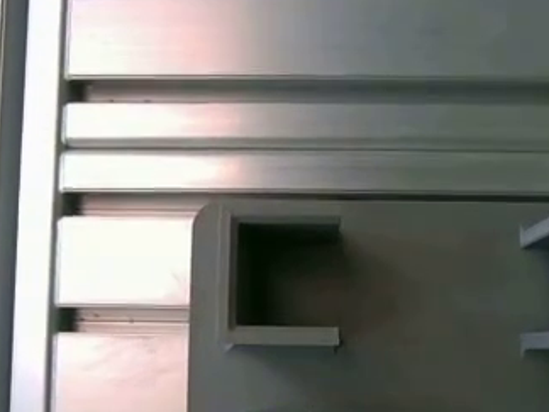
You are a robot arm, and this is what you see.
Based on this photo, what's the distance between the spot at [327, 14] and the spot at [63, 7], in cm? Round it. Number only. 9
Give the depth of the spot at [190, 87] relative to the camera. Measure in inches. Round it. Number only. 10
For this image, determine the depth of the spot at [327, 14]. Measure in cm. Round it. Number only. 24
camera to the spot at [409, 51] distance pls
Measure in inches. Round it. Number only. 9
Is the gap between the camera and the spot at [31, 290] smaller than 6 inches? No.
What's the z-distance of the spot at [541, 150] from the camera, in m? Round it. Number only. 0.23
